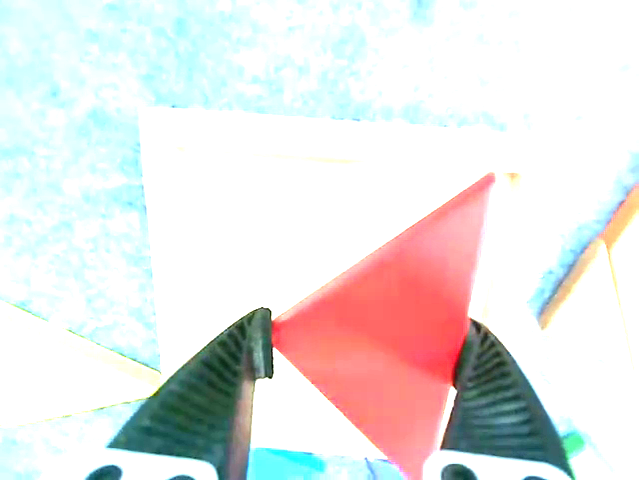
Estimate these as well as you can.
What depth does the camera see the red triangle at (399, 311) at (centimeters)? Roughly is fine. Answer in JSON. {"value_cm": 10}
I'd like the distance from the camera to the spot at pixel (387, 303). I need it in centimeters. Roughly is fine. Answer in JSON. {"value_cm": 10}
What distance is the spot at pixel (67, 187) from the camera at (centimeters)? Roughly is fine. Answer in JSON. {"value_cm": 15}
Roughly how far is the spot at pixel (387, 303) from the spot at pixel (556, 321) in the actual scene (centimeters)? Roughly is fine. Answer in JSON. {"value_cm": 8}
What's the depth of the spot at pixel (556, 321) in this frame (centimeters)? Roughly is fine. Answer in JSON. {"value_cm": 15}
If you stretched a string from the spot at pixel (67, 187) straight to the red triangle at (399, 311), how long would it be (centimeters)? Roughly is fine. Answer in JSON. {"value_cm": 12}
